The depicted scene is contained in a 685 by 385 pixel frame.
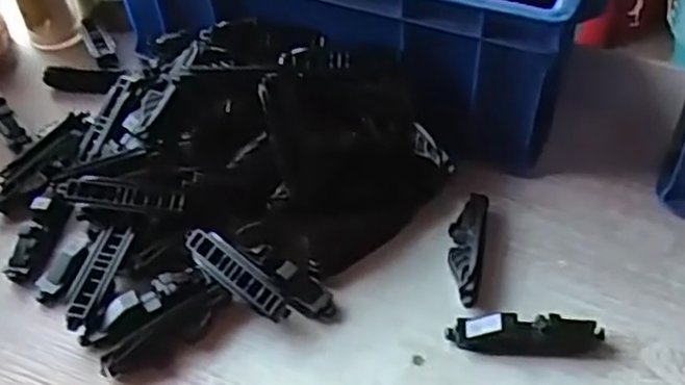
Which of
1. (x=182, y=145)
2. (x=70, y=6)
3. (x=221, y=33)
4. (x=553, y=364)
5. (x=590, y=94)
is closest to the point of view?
(x=553, y=364)

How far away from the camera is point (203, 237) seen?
0.433 m

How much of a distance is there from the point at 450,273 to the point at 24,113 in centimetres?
41.0

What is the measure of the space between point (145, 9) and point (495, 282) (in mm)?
328

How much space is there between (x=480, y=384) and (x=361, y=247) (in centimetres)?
11.4

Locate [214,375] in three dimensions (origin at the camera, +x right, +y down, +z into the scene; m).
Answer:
(-0.070, 0.100, 0.398)

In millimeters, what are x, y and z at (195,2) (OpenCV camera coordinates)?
(-104, -134, 515)

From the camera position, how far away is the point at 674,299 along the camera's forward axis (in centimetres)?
42.0

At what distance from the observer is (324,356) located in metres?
0.402

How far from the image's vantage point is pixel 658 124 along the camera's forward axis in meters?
0.507

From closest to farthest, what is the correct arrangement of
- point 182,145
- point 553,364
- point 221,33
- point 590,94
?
point 553,364, point 182,145, point 221,33, point 590,94

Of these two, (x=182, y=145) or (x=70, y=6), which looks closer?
(x=182, y=145)

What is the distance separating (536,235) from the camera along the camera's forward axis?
0.455m

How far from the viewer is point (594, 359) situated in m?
0.395

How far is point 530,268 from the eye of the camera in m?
0.437

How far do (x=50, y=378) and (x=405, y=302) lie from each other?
7.99 inches

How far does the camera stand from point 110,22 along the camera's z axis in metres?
0.636

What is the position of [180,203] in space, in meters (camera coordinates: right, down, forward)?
(-0.099, 0.007, 0.446)

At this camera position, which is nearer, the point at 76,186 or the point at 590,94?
the point at 76,186

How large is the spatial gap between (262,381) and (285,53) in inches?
8.01

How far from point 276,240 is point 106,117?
0.545 feet

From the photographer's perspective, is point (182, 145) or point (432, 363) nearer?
point (432, 363)

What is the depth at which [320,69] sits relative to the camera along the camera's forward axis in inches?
17.90
